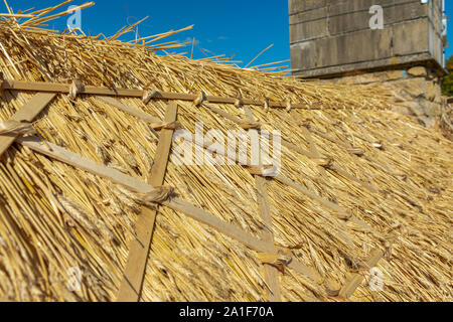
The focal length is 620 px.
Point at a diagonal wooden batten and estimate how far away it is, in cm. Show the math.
Pixel: (168, 203)
Edge pixels: (17, 140), (319, 279)
Size in the image = √((319 − 17)² + (279 − 140)²) = 332 px
Real size ≈ 75.0 cm
Distance = focal length × real size ÷ size in the image = 620 × 75.0 ÷ 332 = 140.1 cm
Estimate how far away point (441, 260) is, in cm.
184.8
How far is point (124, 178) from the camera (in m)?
1.403
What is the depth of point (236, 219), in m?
1.498
